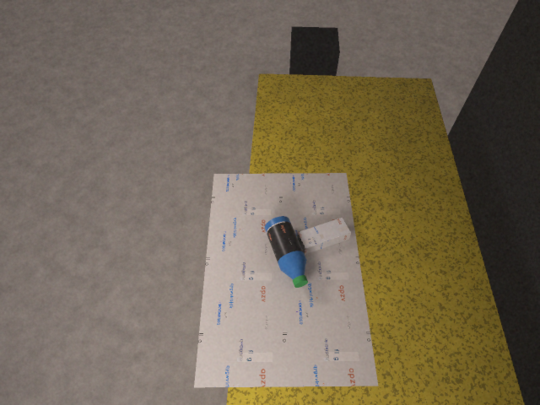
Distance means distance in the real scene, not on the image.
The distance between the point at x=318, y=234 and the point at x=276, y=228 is 3.9 in.
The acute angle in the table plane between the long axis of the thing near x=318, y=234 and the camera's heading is 69 degrees.
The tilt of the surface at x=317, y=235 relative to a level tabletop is 0 degrees.
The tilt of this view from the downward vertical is 35 degrees.
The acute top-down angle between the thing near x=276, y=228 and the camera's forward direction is 18 degrees.
